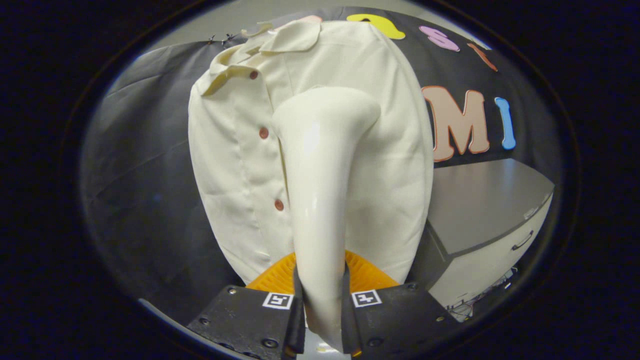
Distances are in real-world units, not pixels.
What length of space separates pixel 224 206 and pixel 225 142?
0.12 m

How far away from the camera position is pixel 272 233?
21.5cm

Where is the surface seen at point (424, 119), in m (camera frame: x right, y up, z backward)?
(0.116, 0.089, -0.149)

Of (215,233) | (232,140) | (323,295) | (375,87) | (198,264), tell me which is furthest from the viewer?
(198,264)

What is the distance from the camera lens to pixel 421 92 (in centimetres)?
14.6

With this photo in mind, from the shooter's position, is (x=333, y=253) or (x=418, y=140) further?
(x=418, y=140)

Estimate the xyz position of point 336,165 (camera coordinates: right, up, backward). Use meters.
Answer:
(0.007, 0.014, -0.098)

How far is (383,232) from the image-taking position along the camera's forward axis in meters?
0.17

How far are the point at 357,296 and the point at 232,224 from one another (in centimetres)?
24.6

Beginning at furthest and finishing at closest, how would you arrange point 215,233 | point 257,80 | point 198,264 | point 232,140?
1. point 198,264
2. point 215,233
3. point 232,140
4. point 257,80

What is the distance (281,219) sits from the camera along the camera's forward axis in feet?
0.67

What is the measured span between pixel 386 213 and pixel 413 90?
16.9cm

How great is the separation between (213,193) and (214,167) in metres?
0.05

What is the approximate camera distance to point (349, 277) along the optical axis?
0.09 meters

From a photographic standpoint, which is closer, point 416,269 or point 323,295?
point 323,295

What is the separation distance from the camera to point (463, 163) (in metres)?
0.45

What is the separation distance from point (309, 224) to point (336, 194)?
0.084 ft

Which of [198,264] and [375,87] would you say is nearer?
[375,87]

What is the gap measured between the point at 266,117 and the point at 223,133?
0.08 metres

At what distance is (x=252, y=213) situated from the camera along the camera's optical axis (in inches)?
8.60

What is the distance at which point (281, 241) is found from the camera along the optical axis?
21.2 centimetres

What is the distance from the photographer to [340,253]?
3.77 inches

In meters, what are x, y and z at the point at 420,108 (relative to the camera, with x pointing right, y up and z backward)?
(0.112, 0.104, -0.145)
